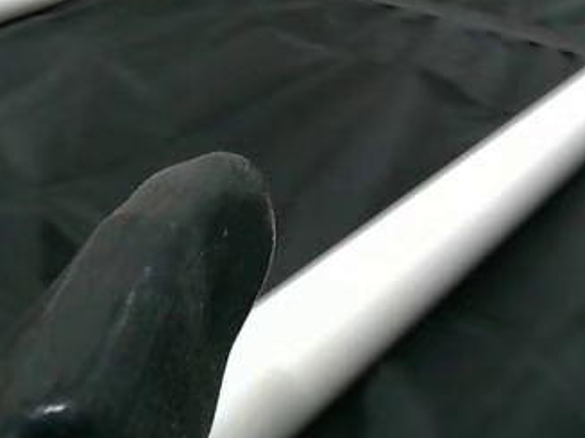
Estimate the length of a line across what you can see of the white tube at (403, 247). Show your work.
True size: about 3.2 cm
Edge pixels: (376, 218), (445, 291)
Size in the image = sqrt((445 - 376)^2 + (291 - 218)^2) = 100 px
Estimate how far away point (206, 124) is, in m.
0.369
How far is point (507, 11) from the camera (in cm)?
45.6
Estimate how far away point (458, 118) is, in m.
0.345
